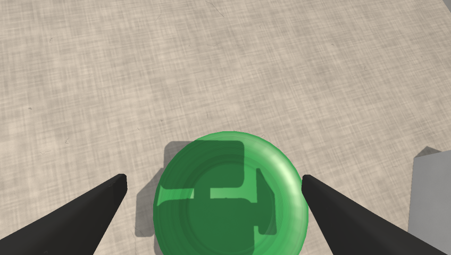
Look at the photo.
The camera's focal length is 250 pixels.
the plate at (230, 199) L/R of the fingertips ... right
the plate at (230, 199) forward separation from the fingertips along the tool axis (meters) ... 0.13
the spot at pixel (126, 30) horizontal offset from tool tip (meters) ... 0.11 left
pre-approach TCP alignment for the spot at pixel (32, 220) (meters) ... 0.18 left, 0.09 down
